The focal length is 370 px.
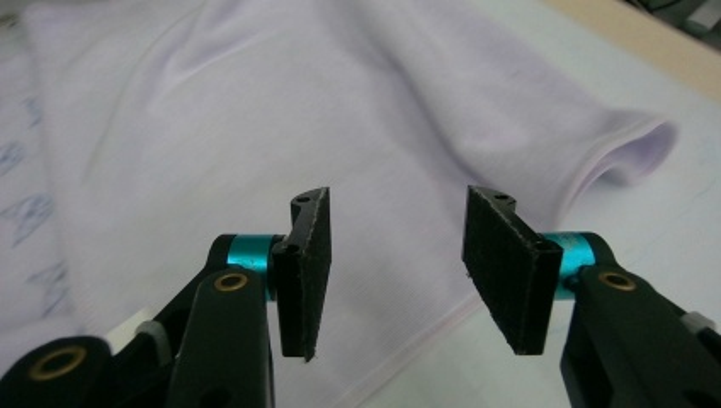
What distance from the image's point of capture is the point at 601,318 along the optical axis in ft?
0.201

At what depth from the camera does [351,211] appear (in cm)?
19.9

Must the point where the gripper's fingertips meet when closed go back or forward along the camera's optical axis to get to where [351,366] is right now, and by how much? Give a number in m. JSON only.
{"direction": "forward", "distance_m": 0.050}

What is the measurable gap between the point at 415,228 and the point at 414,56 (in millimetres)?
131

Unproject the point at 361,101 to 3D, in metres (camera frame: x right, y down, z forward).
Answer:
(0.001, -0.066, 0.238)

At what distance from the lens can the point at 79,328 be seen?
17.5 cm

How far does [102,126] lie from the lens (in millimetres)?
237

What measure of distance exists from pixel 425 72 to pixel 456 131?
5.3cm

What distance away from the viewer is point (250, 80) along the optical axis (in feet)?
0.825

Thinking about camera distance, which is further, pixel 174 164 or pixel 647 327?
pixel 174 164

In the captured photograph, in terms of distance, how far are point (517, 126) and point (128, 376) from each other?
0.736 feet

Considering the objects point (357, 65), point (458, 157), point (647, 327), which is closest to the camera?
point (647, 327)

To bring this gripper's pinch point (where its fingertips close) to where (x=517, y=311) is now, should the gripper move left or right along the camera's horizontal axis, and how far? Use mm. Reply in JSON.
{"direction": "right", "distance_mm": 24}

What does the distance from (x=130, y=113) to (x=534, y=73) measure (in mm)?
269

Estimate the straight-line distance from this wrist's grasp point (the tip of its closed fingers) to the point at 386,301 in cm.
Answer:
7.5

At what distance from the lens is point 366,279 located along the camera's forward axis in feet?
0.595

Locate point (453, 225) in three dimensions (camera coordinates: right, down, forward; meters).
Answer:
(0.049, 0.011, 0.194)

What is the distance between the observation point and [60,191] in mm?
214

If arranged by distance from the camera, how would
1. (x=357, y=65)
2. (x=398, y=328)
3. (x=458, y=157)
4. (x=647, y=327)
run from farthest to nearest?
(x=357, y=65) → (x=458, y=157) → (x=398, y=328) → (x=647, y=327)

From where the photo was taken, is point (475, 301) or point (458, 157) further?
point (458, 157)

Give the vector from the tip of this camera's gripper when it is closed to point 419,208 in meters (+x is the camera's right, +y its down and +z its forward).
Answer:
(0.023, -0.004, 0.087)

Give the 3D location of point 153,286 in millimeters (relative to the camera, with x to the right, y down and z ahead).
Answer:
(-103, 42, 184)

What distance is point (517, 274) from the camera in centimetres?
7.7

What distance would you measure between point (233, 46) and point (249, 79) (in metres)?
0.038

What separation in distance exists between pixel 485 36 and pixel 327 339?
230mm

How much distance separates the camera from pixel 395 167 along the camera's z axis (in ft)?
0.695
